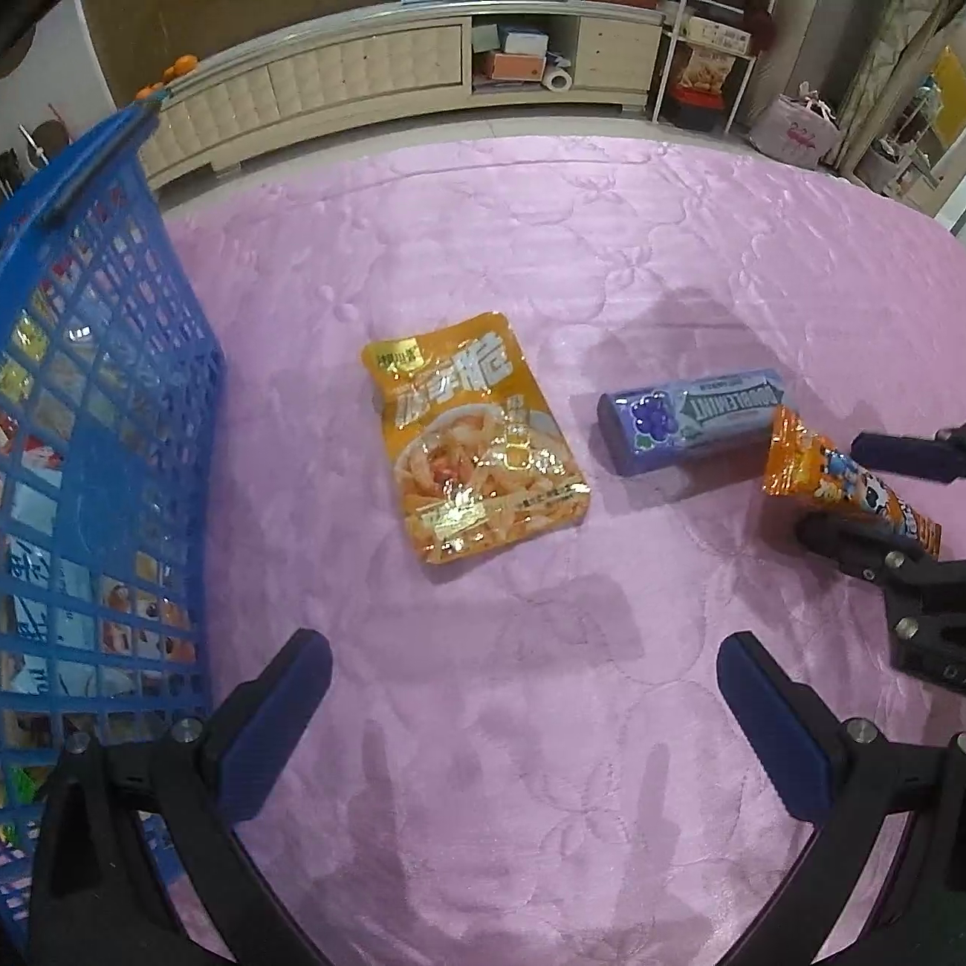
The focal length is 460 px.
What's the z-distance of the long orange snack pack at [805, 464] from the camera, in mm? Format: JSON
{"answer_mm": 130}
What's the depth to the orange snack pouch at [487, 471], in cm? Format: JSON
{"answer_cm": 14.5}
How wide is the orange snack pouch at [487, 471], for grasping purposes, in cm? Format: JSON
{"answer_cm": 5.6}
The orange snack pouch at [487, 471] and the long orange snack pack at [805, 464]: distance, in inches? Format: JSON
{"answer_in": 4.2}
